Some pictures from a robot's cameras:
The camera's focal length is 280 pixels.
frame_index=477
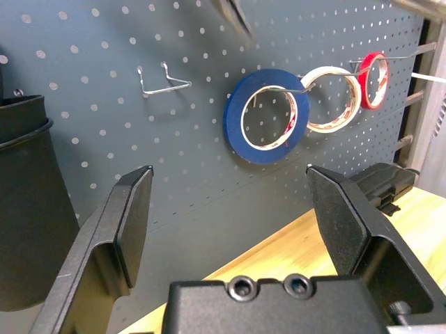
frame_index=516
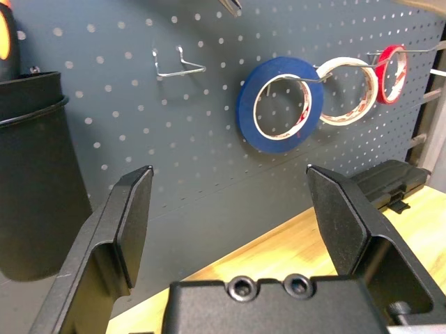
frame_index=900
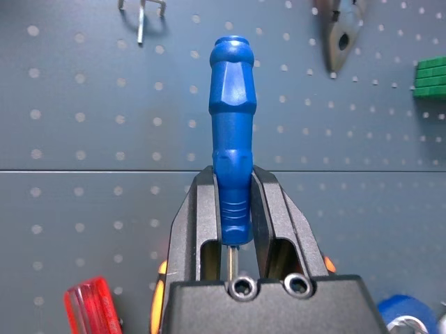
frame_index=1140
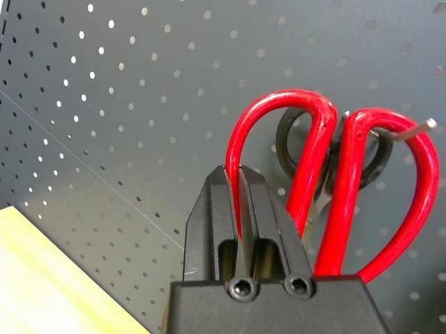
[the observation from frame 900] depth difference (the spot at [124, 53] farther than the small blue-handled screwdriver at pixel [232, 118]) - 0.028 m
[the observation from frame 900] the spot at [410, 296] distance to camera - 0.305 m
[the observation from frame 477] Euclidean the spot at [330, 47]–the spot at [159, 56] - 0.278 m
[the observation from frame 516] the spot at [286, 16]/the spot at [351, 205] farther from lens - The spot at [286, 16]
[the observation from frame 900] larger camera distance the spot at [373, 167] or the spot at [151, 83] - The spot at [373, 167]
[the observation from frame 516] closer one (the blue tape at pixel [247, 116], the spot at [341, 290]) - The spot at [341, 290]
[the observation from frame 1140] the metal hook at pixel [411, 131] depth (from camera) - 0.120 m
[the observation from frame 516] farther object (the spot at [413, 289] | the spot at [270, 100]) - The spot at [270, 100]
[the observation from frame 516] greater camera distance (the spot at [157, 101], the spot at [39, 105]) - The spot at [157, 101]
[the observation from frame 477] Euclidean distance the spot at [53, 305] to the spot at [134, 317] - 0.353 m
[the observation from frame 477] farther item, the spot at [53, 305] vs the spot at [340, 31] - The spot at [340, 31]
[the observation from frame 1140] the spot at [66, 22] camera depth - 0.229 m
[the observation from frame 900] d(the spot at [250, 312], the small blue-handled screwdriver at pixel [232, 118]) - 0.109 m
